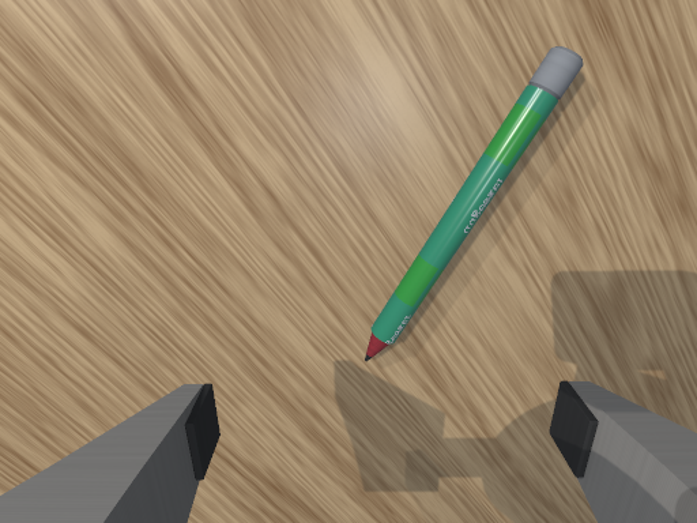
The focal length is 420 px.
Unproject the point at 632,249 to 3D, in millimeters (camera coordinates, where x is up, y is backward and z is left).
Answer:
(4, -151, -102)

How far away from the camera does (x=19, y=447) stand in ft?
0.622

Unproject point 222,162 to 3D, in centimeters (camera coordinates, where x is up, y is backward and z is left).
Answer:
(3.3, -14.0, 4.2)

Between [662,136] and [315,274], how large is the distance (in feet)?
0.408

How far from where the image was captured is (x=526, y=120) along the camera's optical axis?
124mm

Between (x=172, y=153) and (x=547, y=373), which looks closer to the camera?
(x=172, y=153)

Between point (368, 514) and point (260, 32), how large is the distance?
21.1cm

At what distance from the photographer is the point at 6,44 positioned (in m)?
0.127

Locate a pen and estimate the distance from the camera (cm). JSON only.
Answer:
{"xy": [477, 192], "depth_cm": 13.3}

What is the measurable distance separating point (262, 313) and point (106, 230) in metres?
0.063

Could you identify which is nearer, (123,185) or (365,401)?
(123,185)

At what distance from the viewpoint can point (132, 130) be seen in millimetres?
136

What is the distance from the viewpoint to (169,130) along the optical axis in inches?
5.35

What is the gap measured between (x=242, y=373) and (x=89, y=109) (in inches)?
4.33

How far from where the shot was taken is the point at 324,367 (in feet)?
0.562

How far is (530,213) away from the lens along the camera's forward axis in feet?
0.478

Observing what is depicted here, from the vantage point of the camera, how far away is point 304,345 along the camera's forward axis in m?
0.167

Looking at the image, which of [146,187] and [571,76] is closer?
[571,76]
